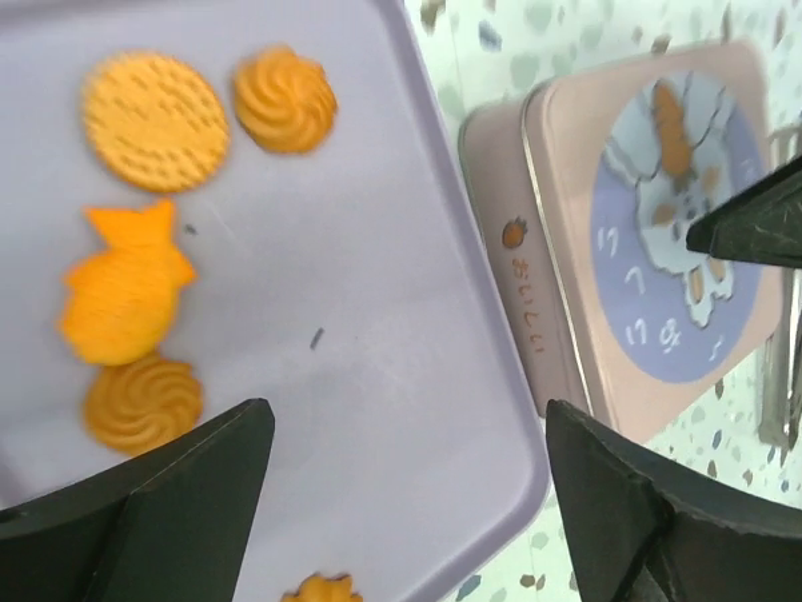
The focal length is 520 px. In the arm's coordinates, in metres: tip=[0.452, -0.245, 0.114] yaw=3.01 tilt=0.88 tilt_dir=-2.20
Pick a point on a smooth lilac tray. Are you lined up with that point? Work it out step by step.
Smooth lilac tray: at (407, 466)
Going straight down, the gripper lands at: (303, 359)
Gap right in the image ≈ 0.056 m
Gap up in the image ≈ -0.061 m
Image right, in the arm's axes = (cos(yaw), sin(yaw)) = (cos(3.01), sin(3.01)) = (-0.991, 0.131)
Image up, in the arm's axes = (-sin(yaw), cos(yaw)) = (-0.131, -0.991)
Move = gap right · image right + gap up · image up = 0.056 · (-0.991, 0.131) + (-0.061) · (-0.131, -0.991) = (-0.048, 0.068) m
New position = tip + move = (0.452, -0.245) + (-0.048, 0.068) = (0.404, -0.177) m
Distance to move = √((-0.048)² + 0.068²) = 0.083 m
Lined up (within 0.02 m)? 0.083 ≥ 0.02, so no
